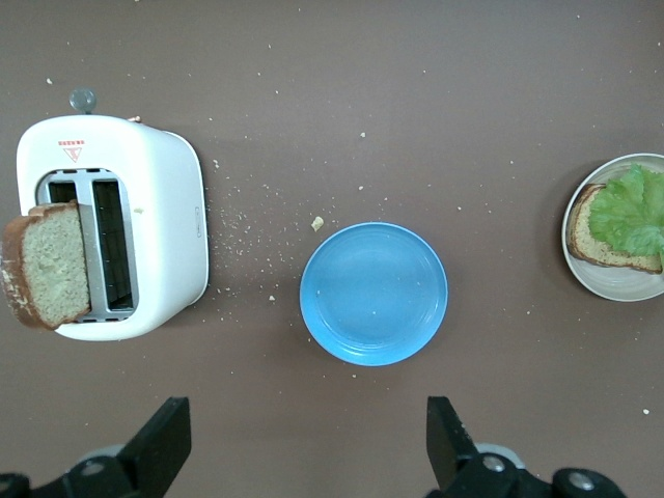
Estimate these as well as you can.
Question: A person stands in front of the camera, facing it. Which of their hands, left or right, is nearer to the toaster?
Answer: right

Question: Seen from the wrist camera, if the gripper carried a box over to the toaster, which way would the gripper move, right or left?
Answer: left

